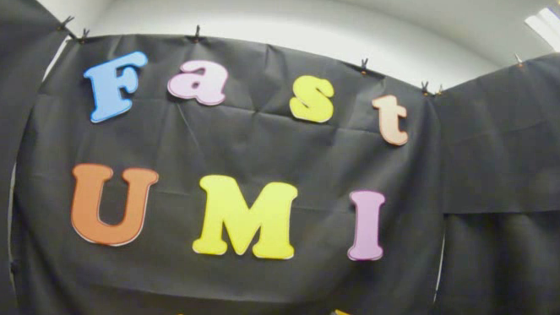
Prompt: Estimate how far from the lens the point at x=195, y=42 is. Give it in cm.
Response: 114.1 cm.

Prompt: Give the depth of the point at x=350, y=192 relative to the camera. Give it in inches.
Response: The point at x=350, y=192 sits about 41.2 in away.

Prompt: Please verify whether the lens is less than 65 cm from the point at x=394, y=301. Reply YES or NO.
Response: NO.

